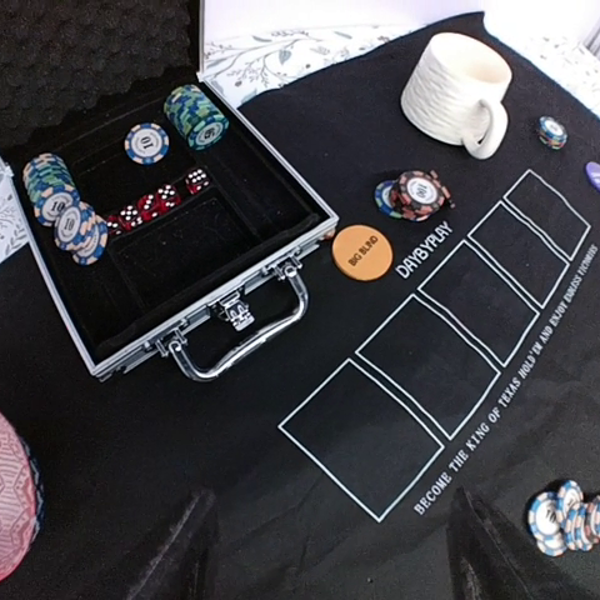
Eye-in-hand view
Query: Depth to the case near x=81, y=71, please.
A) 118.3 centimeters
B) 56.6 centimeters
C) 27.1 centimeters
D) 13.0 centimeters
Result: C
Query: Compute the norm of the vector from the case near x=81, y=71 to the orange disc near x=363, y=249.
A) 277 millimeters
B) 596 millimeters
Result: A
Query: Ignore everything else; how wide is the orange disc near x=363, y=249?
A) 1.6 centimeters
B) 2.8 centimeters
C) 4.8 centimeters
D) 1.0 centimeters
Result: C
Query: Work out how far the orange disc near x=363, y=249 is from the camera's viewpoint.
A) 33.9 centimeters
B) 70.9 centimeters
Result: A
